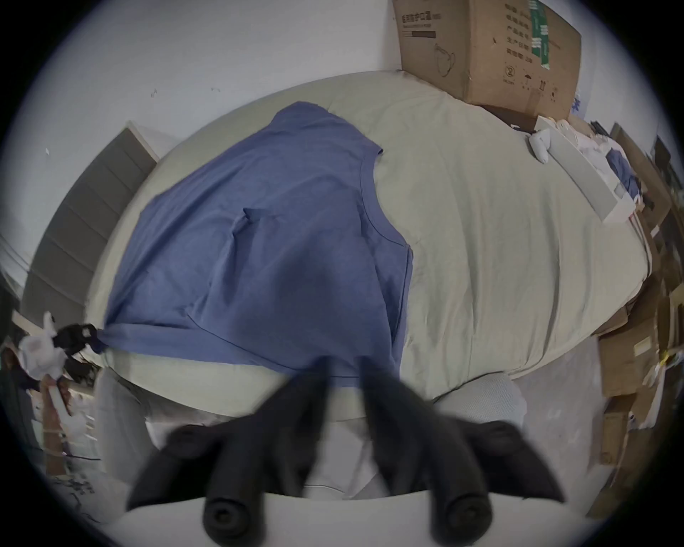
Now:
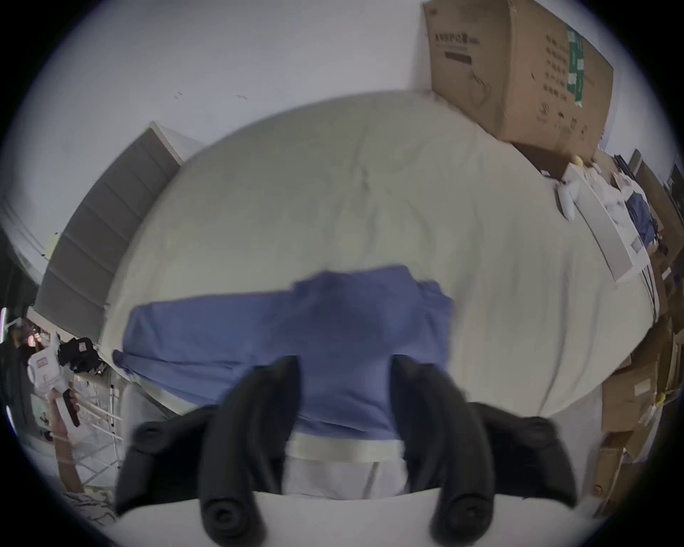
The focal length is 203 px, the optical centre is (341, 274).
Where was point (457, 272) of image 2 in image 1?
[427, 200]
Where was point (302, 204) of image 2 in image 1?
[269, 164]
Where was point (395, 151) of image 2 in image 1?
[361, 114]
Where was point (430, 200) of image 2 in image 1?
[395, 145]
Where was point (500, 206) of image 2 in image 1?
[469, 148]
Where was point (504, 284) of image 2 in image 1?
[481, 210]
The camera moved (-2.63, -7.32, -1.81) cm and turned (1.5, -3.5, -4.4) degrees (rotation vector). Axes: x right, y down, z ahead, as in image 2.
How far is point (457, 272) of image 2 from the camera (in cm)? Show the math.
Match in image 1: (427, 200)
Lens distortion: too large to triangulate
Estimated depth ≈ 23.7 cm
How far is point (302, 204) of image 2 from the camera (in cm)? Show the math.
Match in image 1: (269, 164)
Lens distortion: too large to triangulate
Estimated depth ≈ 35.4 cm
